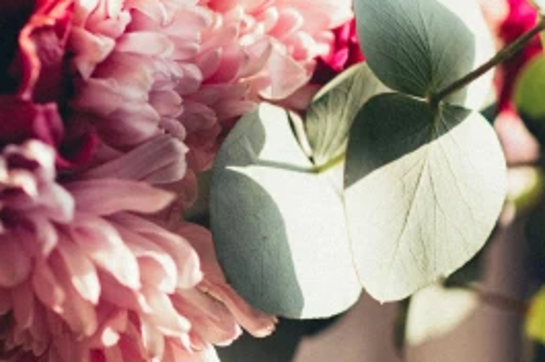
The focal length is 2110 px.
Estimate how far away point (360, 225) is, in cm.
49.3
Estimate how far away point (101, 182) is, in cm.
45.9
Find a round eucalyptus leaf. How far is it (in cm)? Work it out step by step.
Location: (280, 221)
Edges: (243, 118), (315, 317)
Apparent size = √((315 - 243)² + (317 - 118)²) = 212 px
Real size ≈ 4.9 cm
Distance from the camera = focal length · real size / apparent size = 2110 · 4.9 / 212 = 48.8 cm
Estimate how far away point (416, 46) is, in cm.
49.4
